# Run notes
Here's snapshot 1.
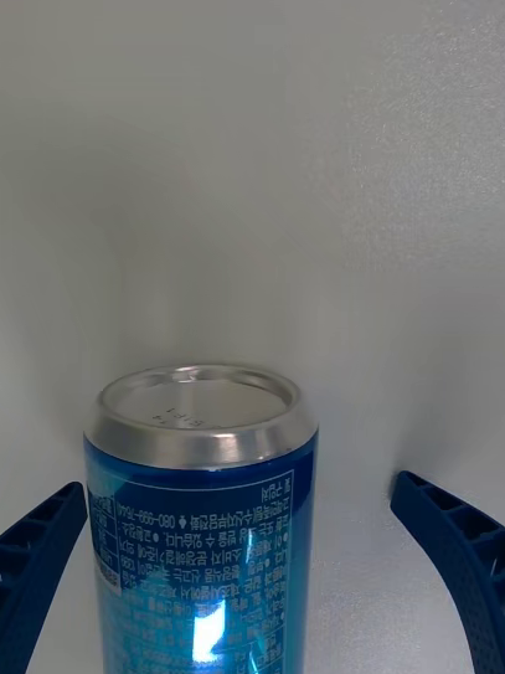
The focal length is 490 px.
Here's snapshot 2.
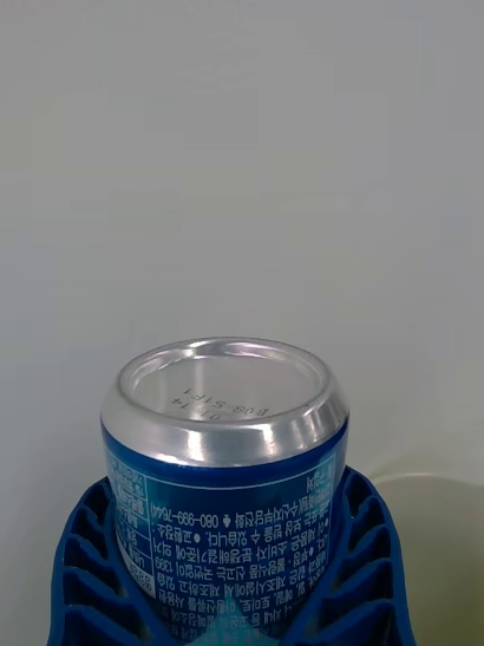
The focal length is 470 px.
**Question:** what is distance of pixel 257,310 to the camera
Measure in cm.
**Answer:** Roughly 25.6 cm.

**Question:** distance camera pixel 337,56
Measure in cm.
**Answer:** Estimated at 24.4 cm.

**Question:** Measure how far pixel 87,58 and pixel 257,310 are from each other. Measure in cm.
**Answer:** roughly 14.2 cm

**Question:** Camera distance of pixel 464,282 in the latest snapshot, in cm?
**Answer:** Its depth is about 36.5 cm.

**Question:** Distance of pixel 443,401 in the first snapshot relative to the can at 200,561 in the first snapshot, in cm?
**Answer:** Around 7.6 cm.

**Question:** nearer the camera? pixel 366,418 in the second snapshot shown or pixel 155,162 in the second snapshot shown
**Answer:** I'd say pixel 155,162 in the second snapshot shown.

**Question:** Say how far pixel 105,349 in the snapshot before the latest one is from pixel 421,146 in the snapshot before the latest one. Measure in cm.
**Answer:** Straight line: 9.6 cm.

